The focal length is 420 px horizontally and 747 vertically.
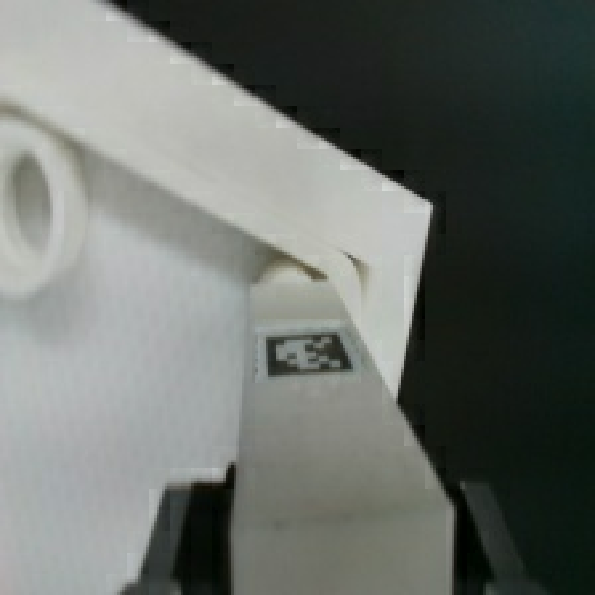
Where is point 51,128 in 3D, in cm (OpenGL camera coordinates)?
(-8.9, 3.3, -14.9)

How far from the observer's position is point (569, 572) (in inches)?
8.83

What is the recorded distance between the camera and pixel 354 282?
16.6cm

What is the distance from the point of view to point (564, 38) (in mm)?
198

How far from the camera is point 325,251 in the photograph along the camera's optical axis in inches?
6.43

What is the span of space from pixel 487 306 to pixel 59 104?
188mm

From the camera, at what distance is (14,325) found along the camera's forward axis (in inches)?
6.86

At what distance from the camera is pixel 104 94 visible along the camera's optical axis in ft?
0.48

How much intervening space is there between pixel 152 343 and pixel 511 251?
169mm

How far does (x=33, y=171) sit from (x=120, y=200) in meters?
0.03

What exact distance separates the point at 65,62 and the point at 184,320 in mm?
71

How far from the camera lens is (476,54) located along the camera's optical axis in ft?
0.63

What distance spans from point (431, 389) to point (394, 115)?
0.08 meters

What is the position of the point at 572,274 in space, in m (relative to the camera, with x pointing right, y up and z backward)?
(0.135, 0.005, -0.209)

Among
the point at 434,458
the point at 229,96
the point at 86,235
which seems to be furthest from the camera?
the point at 434,458

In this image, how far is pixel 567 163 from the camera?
0.668 feet

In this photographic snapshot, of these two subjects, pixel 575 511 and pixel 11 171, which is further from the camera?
pixel 575 511

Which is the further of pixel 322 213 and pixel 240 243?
pixel 240 243

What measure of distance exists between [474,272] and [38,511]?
20.7cm

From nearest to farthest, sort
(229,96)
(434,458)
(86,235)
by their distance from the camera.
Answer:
(229,96)
(86,235)
(434,458)

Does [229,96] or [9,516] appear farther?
[9,516]

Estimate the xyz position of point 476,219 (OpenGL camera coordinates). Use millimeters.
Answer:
(83, 20, -200)

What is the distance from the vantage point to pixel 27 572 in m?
0.18
